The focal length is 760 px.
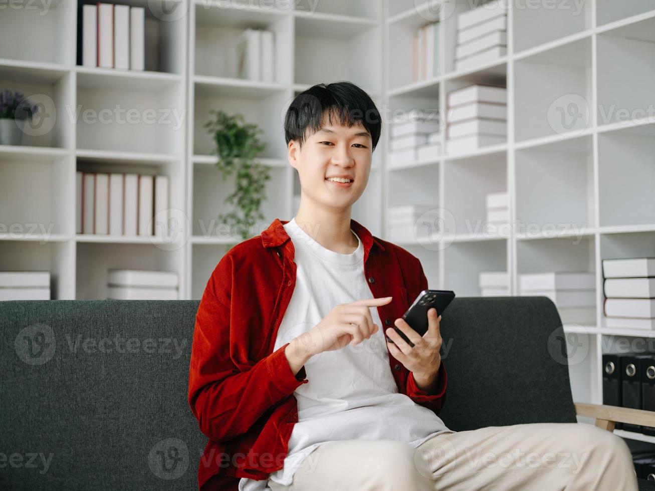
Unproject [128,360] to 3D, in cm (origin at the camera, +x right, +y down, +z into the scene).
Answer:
(-44, 26, 168)

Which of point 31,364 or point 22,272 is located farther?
point 22,272

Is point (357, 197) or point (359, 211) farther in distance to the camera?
point (359, 211)

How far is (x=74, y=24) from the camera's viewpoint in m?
3.37

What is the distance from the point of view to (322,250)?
1691mm

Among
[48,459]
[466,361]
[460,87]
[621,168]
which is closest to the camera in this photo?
[48,459]

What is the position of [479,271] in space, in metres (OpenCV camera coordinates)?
(0.73, 0.13, 3.64)

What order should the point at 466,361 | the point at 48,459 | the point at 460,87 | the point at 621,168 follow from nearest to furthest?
the point at 48,459 < the point at 466,361 < the point at 621,168 < the point at 460,87

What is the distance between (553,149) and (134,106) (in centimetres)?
205

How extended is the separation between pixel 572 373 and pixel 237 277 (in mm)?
2055

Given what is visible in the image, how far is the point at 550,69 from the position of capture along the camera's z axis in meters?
3.26

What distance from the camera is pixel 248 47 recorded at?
3820 millimetres

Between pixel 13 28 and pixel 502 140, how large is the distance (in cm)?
233

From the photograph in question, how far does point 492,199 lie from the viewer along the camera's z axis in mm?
3325

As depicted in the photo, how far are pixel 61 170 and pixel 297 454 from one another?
8.01ft

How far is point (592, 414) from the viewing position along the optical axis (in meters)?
2.03

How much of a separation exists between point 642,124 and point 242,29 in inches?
87.2

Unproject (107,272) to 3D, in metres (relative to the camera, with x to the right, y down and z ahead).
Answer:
(-1.08, 0.13, 3.73)

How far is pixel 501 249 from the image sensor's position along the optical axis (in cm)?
369

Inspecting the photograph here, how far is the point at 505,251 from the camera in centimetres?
369

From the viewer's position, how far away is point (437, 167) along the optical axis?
397cm

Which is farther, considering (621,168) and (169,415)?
(621,168)

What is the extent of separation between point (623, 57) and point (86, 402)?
228cm
